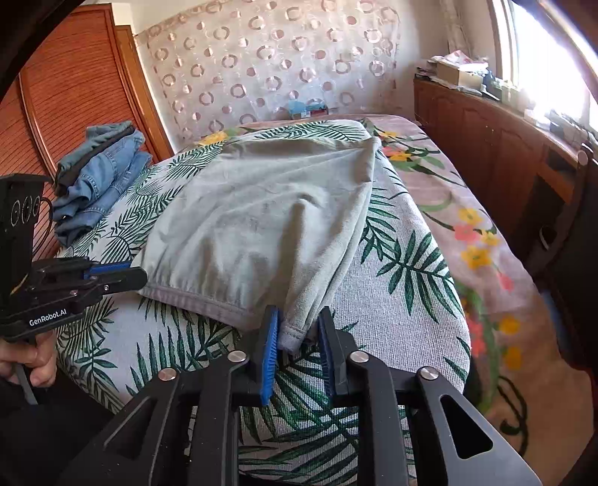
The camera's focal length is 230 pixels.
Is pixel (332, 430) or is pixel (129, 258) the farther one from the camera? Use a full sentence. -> Comparing pixel (129, 258) and pixel (332, 430), the more distant object is pixel (129, 258).
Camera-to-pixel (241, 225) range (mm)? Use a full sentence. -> The distance from the camera to pixel (241, 225) is 190 mm.
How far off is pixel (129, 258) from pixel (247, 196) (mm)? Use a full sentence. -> Measured point to point, pixel (247, 196) and pixel (129, 258) are 160 mm apart.
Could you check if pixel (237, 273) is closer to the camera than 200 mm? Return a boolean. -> True
